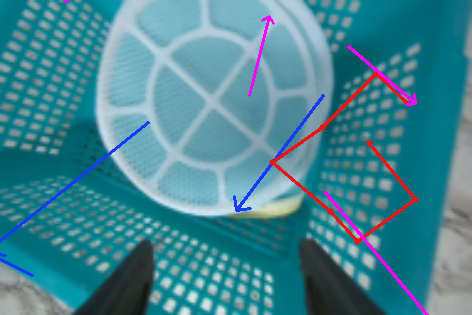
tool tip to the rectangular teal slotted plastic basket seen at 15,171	23 cm
